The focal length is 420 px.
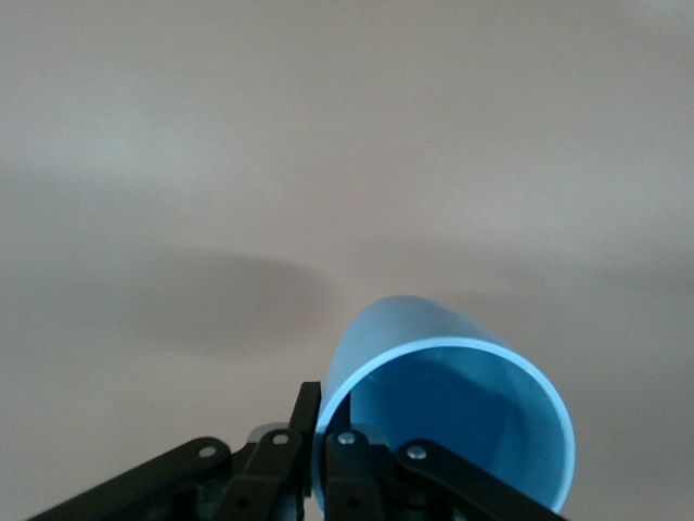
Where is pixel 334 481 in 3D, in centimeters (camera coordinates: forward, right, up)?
(9.5, -0.4, -4.9)

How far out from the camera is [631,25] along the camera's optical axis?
309 mm

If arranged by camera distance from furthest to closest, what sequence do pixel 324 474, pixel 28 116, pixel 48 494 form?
pixel 48 494
pixel 28 116
pixel 324 474

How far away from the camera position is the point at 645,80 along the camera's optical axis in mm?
314

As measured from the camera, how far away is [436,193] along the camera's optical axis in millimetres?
317

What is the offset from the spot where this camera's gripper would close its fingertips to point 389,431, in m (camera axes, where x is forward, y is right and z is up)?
(0.030, 0.029, -0.015)

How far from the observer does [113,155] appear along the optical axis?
11.87 inches

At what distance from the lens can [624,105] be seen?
31.5 cm

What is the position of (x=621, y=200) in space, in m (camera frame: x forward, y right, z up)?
(0.324, 0.211, 0.051)

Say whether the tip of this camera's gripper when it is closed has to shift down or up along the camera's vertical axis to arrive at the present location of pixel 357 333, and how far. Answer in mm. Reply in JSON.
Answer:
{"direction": "up", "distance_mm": 34}

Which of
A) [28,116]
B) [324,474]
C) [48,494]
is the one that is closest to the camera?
[324,474]

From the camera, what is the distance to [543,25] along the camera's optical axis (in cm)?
30.6

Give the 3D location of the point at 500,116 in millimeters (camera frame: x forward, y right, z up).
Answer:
(312, 112, 111)

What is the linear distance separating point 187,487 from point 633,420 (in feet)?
1.233

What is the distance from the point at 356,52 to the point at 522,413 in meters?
0.262

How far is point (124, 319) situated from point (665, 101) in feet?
1.452

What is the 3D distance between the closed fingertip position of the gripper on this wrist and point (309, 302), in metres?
0.162

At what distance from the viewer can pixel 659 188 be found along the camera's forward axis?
32.4cm

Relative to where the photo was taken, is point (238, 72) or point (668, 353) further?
point (668, 353)

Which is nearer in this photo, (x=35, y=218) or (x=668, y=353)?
(x=35, y=218)

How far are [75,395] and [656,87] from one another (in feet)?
1.648

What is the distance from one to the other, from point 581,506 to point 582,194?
0.856 feet

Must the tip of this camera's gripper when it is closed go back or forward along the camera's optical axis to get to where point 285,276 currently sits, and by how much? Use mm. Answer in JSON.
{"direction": "forward", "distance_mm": 154}

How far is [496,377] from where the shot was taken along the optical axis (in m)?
0.176

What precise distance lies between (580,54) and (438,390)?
271mm

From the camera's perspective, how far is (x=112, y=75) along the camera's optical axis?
295mm
